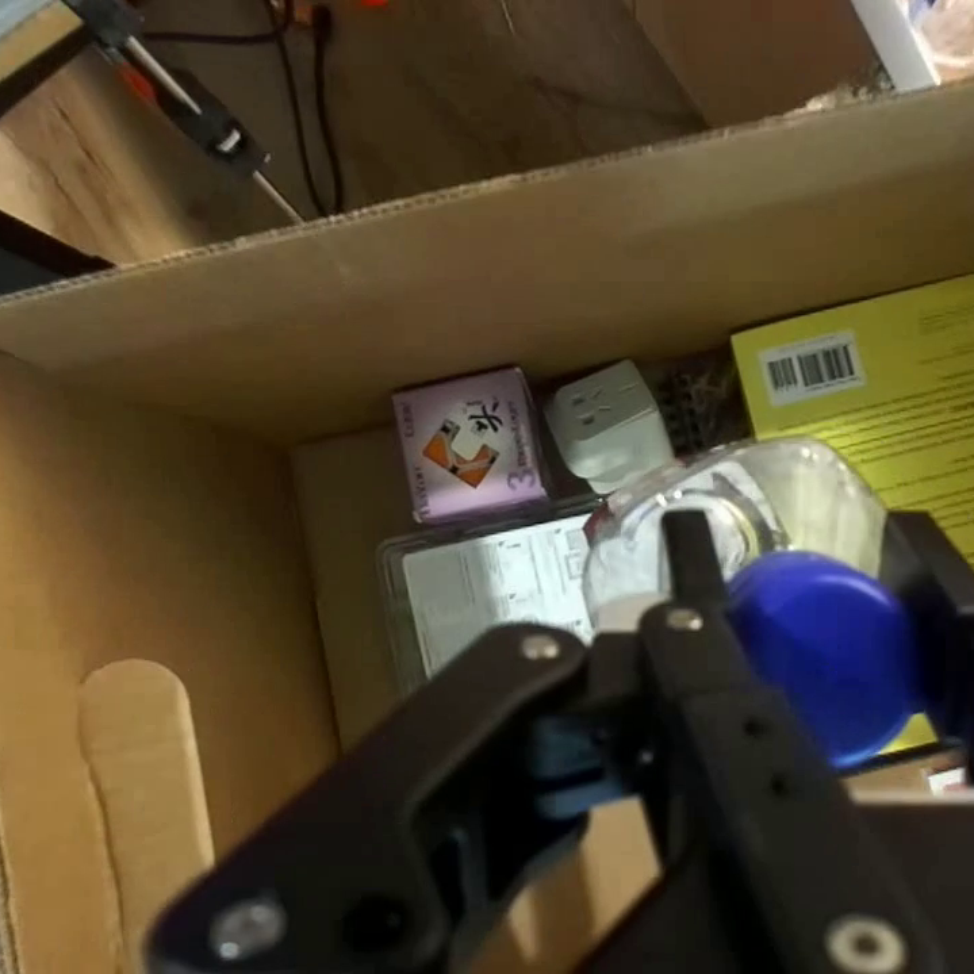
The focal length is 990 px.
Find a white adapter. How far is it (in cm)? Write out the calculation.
Position in the image: (606, 422)
Edge pixels: (559, 452), (658, 406)
Span in pixels = √((658 - 559)² + (452 - 406)²) = 109 px
Real span ≈ 5.1 cm
Distance = focal length · real span / span in pixels = 990 · 5.1 / 109 = 46.3 cm
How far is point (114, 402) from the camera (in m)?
0.36
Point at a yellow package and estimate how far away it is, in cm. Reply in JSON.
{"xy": [931, 391], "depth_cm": 47.2}
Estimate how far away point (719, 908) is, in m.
0.08
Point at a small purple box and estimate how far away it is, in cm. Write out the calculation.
Position in the image: (472, 447)
Edge pixels: (456, 380), (483, 511)
Span in pixels = √((483 - 456)² + (511 - 380)²) = 134 px
Real span ≈ 6.2 cm
Distance = focal length · real span / span in pixels = 990 · 6.2 / 134 = 45.8 cm
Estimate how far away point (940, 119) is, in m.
0.28
